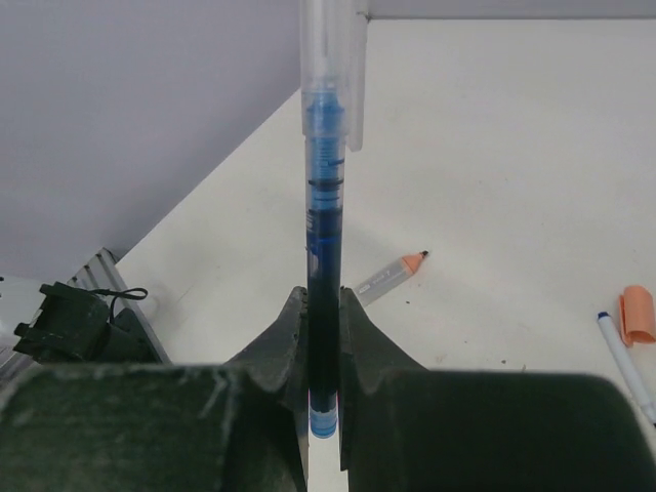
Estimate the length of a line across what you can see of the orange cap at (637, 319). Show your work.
Physical size ≈ 4.2 cm
Endpoints: (636, 285), (638, 341)
Size in pixels = √((638 - 636)² + (341 - 285)²) = 56 px
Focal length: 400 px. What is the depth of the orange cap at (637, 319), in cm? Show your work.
Distance = focal length × physical size / size in pixels = 400 × 4.2 / 56 = 30.0 cm
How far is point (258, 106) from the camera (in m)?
0.824
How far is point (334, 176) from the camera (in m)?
0.097
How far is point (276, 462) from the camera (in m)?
0.054
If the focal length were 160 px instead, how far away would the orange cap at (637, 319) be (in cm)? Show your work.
Distance = focal length × physical size / size in pixels = 160 × 4.2 / 56 = 12.0 cm
